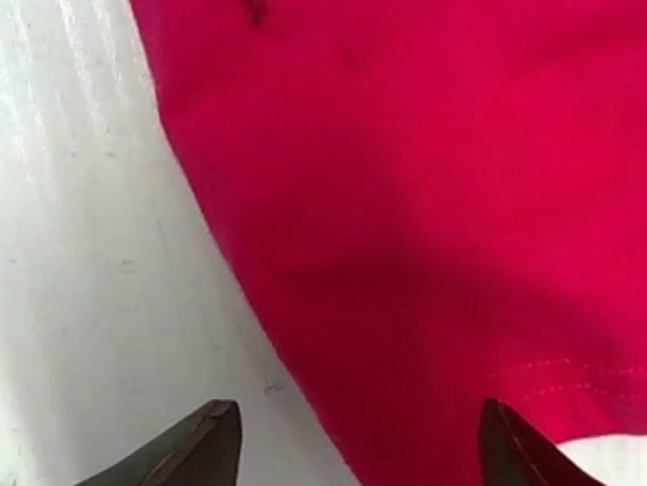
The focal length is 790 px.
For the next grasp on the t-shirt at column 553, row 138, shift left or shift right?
Right
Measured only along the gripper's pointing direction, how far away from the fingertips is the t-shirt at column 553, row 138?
~43 mm
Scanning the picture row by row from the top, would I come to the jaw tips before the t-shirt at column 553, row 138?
No
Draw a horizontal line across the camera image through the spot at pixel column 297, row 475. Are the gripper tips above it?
Yes
